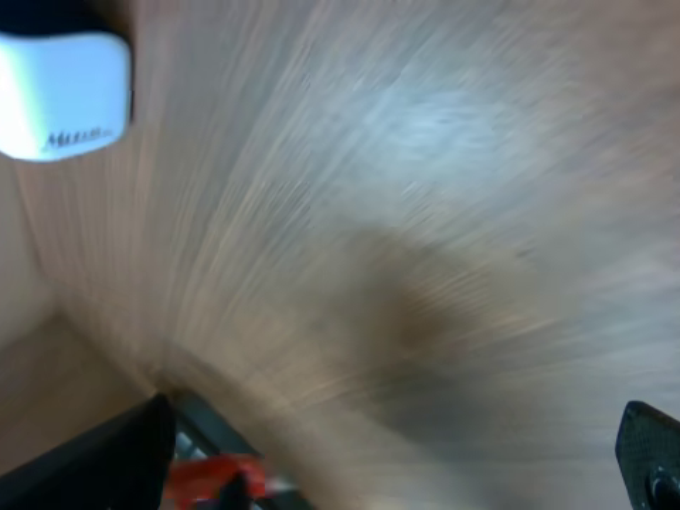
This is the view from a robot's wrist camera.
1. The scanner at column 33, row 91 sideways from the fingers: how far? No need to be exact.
0.17 metres left
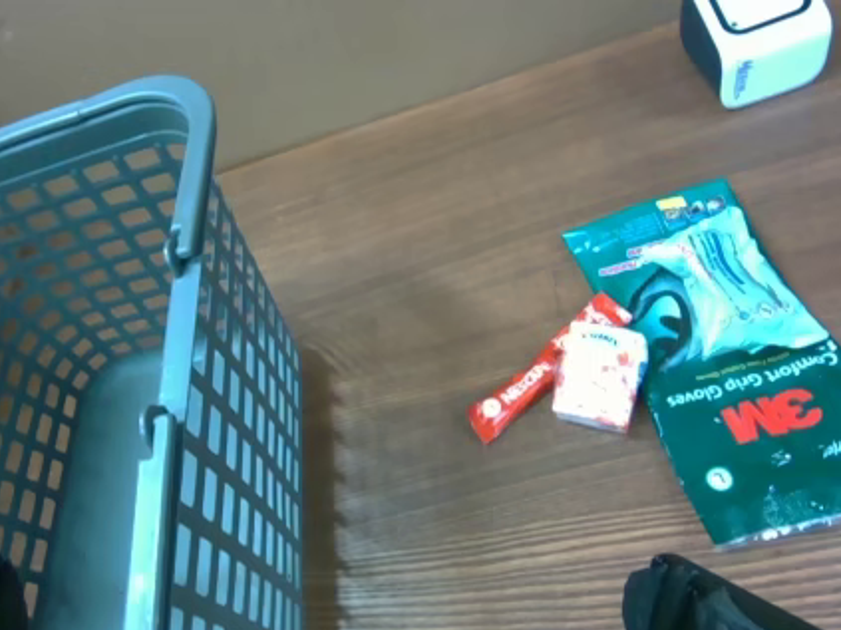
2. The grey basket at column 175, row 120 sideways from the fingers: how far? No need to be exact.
0.10 metres left
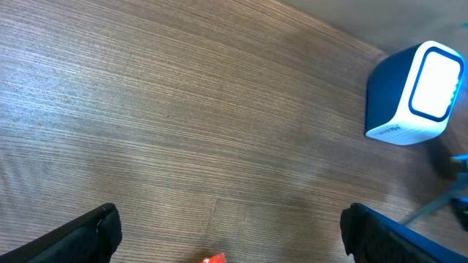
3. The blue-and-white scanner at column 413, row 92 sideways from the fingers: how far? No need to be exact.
0.22 metres right
